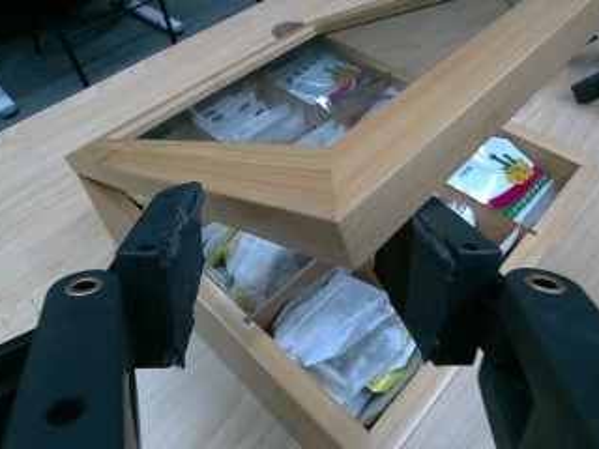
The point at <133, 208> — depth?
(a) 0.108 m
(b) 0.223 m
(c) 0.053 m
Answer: b
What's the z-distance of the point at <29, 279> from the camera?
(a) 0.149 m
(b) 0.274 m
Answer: b
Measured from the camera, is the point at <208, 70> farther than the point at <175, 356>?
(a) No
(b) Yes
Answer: b
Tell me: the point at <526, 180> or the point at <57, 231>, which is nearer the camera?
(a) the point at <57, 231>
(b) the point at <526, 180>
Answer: b
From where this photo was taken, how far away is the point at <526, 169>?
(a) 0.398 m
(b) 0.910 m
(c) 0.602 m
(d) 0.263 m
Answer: d
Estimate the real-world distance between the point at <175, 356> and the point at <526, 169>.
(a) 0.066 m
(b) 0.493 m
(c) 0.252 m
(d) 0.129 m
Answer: c
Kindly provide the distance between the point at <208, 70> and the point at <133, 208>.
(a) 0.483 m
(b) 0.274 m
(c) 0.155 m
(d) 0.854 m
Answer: b
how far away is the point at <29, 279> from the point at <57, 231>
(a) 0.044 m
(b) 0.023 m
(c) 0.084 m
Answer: a
